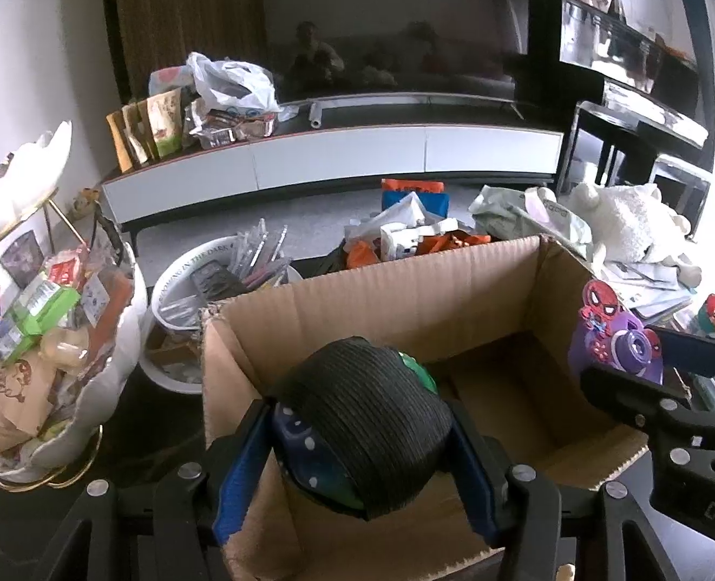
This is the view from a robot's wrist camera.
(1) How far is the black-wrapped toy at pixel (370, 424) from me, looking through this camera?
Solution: It's 0.084 meters away.
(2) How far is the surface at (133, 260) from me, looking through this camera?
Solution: It's 0.278 meters away.
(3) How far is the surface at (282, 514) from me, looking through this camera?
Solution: It's 0.141 meters away.
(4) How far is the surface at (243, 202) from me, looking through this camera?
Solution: It's 1.228 meters away.
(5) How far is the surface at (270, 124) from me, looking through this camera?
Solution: It's 1.062 meters away.
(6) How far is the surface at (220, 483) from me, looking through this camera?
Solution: It's 0.067 meters away.
